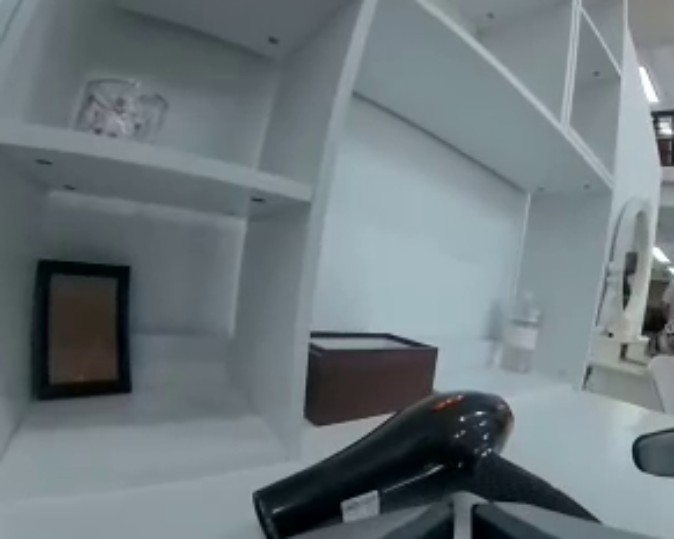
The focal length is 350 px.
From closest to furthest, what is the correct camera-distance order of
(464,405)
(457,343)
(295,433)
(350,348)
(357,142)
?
(464,405) → (295,433) → (350,348) → (357,142) → (457,343)

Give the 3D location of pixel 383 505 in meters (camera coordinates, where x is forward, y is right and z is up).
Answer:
(0.203, 0.022, -0.157)

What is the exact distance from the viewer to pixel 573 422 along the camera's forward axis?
1.450 feet

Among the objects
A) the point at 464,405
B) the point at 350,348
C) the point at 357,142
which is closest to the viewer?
the point at 464,405

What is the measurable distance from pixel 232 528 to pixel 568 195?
0.943 m

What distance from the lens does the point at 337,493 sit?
19.7 cm

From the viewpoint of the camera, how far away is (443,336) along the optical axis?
2.479ft

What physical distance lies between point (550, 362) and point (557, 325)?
9.9 cm

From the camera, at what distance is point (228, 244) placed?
518 millimetres

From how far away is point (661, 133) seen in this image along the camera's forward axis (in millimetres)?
3078

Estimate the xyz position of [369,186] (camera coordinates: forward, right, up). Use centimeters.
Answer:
(64.7, 5.4, 15.2)

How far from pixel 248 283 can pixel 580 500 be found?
452 mm

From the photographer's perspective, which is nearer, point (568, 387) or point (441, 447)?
point (441, 447)

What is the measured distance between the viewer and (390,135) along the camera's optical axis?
0.660m

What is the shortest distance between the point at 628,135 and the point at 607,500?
6.062 ft

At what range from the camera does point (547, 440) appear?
37.3 cm

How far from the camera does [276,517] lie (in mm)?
183

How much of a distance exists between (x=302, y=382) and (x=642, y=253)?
6.719ft

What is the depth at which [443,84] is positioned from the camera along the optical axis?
0.515 metres

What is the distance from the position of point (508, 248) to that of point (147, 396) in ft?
2.741

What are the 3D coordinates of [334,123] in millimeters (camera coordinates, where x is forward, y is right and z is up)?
(330, -7, 134)

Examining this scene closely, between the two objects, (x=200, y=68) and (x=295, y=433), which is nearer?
(x=295, y=433)
